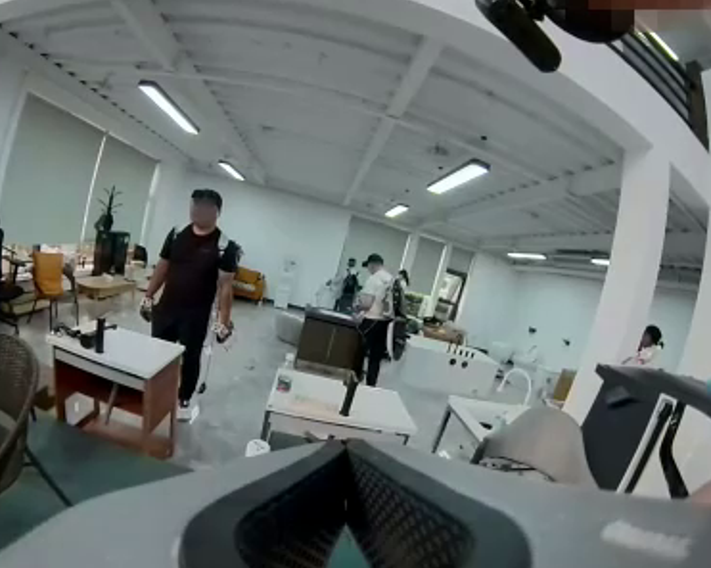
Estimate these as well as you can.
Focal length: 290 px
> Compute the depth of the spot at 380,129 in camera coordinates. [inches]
102
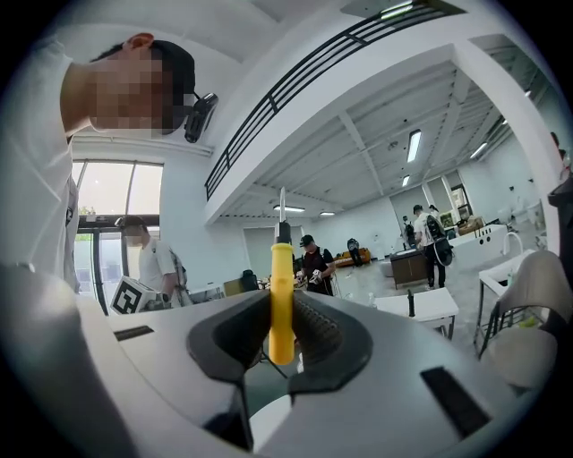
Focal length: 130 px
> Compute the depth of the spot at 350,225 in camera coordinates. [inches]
200
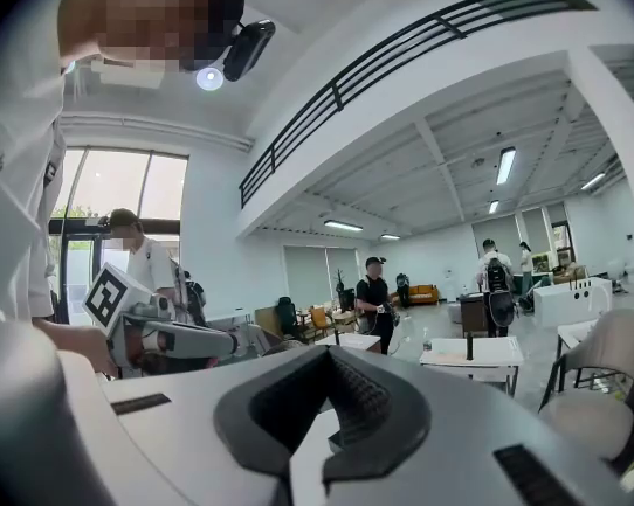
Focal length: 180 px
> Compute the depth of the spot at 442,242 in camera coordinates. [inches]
179
